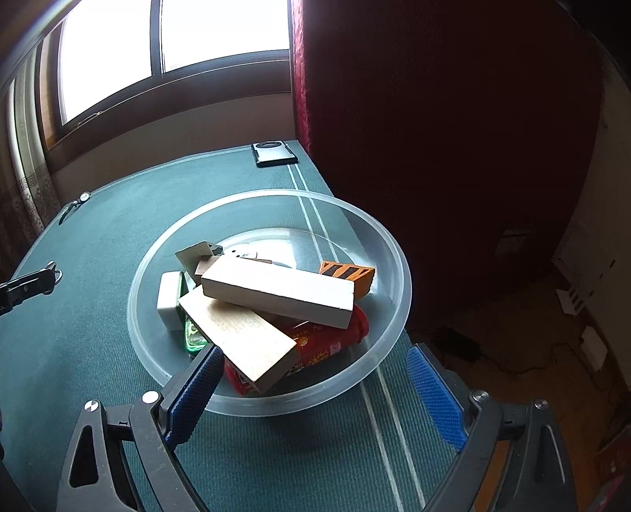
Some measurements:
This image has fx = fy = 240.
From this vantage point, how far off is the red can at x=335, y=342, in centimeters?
14.3 cm
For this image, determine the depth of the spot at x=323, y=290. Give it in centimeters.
13.8 cm
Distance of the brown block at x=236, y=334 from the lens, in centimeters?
12.4 cm
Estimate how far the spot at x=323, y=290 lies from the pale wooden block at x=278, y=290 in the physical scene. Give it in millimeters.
25 mm
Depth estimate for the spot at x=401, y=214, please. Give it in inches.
24.2 in
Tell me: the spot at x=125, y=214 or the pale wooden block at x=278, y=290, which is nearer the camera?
the pale wooden block at x=278, y=290
